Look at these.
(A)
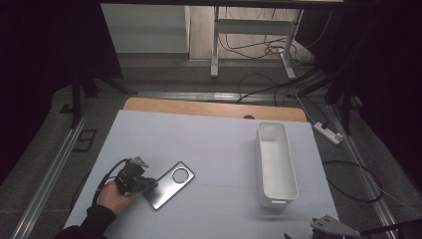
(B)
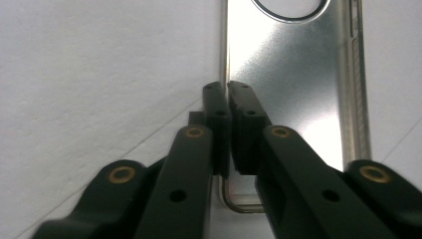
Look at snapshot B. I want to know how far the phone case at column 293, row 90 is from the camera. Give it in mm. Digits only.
120
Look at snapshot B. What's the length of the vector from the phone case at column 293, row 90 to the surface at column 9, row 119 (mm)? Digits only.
137
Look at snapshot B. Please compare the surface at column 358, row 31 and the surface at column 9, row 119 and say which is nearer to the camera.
surface at column 9, row 119
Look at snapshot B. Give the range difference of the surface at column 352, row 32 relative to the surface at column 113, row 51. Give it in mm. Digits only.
28
